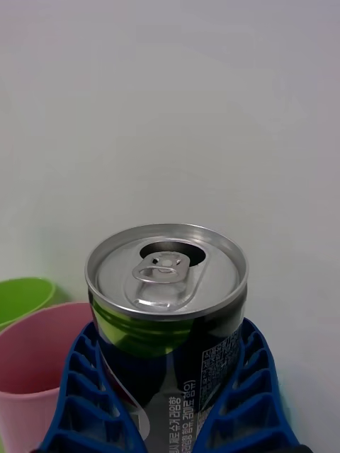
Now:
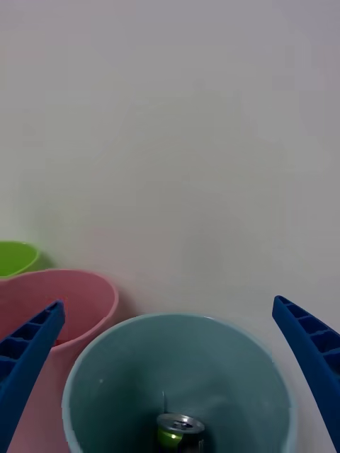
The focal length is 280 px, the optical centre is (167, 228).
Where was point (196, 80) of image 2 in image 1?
[181, 125]
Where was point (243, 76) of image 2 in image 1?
[223, 120]
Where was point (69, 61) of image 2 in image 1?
[66, 113]
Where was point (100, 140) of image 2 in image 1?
[99, 182]
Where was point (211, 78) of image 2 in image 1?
[194, 123]
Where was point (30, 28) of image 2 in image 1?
[29, 86]
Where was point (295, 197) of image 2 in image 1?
[282, 228]
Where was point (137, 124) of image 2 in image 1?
[132, 167]
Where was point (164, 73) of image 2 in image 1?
[152, 120]
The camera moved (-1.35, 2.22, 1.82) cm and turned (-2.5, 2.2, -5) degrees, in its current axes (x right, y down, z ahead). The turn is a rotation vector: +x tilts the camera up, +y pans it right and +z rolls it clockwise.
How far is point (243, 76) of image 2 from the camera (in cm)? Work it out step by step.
Match in image 1: (223, 120)
Lens distortion: small
With the camera's turn undone = (223, 120) rotated by (2.5, -2.2, 5) degrees = (223, 112)
Shift in y = 112 - 76 = 36 px
Pixels from centre = 112 - 228 = -116 px
Depth = (focal length * move down - pixels from centre * move ahead) / shift = (280 * 2.22 - (-116) * 1.82) / 36 = (621.6 - (-211.12)) / 36 = 832.72 / 36 = 23.1 cm
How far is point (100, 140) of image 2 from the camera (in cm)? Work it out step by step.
Match in image 1: (99, 182)
Lens distortion: small
With the camera's turn undone = (99, 182) rotated by (2.5, -2.2, 5) degrees = (92, 162)
Shift in y = 162 - 140 = 22 px
Pixels from centre = 162 - 228 = -66 px
Depth = (focal length * move down - pixels from centre * move ahead) / shift = (280 * 2.22 - (-66) * 1.82) / 22 = (621.6 - (-120.12)) / 22 = 741.72 / 22 = 33.7 cm
